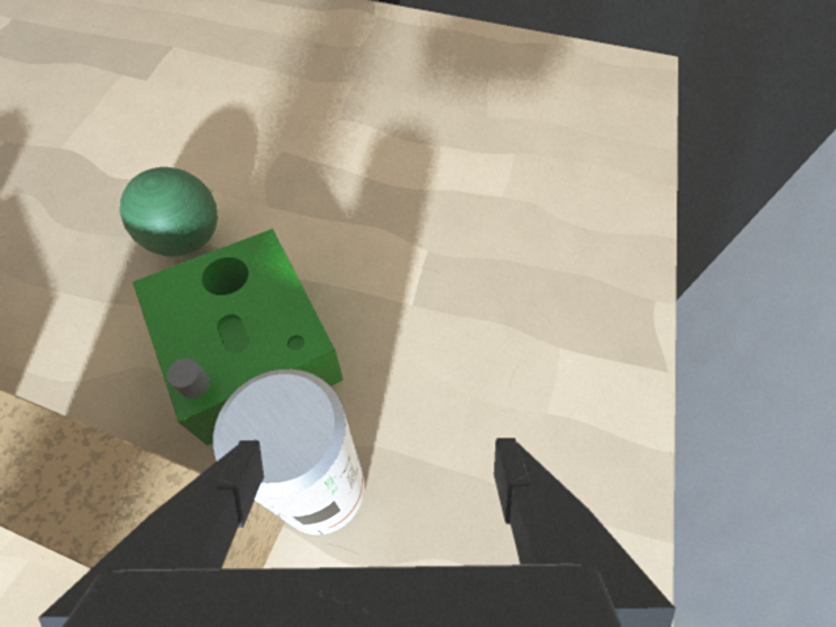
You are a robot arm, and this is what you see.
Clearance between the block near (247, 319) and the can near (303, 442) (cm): 3.5 cm
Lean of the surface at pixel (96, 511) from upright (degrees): 90°
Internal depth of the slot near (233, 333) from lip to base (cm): 0.5 cm
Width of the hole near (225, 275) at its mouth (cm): 3.1 cm
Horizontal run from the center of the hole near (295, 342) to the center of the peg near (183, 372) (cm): 6.3 cm
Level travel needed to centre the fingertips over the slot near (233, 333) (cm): 14.7 cm
